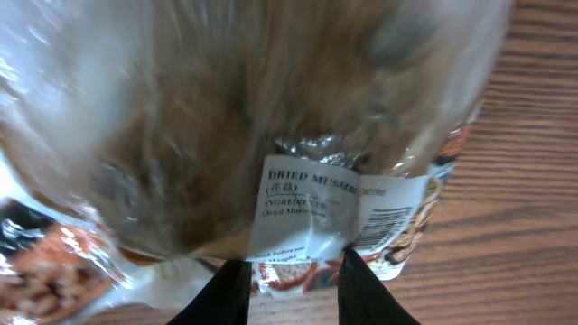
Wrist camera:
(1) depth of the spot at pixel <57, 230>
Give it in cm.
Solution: 9.7 cm
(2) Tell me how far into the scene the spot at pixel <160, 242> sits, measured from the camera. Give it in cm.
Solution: 9.8 cm
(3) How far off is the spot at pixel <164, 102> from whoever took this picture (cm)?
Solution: 8.7 cm
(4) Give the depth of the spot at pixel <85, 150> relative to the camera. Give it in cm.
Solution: 9.2 cm
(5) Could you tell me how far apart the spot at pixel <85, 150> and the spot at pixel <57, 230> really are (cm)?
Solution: 3.0 cm
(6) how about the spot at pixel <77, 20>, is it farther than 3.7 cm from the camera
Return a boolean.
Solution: True
